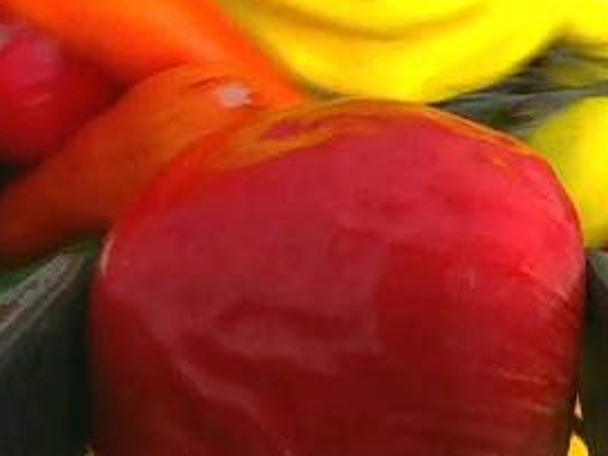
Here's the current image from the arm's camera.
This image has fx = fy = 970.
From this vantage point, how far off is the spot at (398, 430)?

4.6 inches

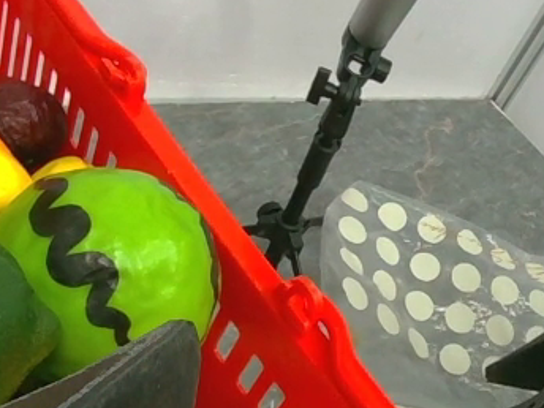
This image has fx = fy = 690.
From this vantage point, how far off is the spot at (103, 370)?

4.6 inches

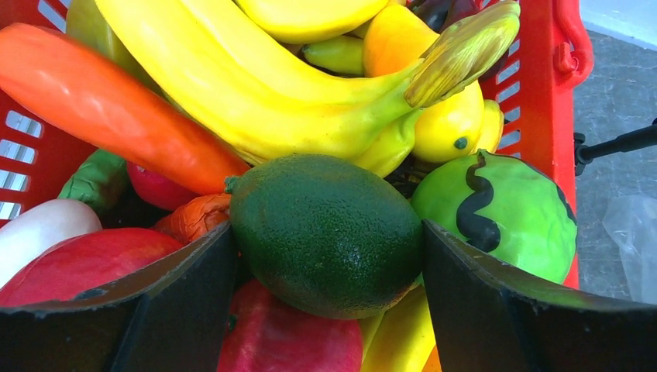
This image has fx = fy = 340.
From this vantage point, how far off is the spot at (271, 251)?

4.4 inches

